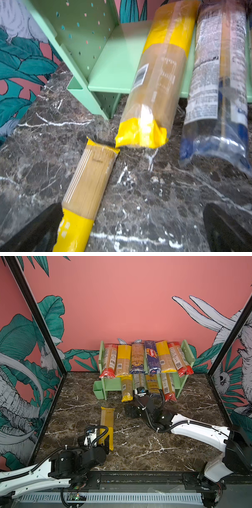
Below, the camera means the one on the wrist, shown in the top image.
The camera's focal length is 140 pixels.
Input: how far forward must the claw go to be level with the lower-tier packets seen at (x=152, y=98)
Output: Still 0.104 meters.
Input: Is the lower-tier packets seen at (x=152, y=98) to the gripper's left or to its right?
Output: Right!
